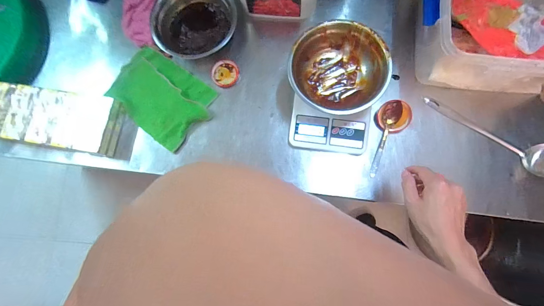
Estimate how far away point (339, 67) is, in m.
0.463
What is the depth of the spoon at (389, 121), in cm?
50.8
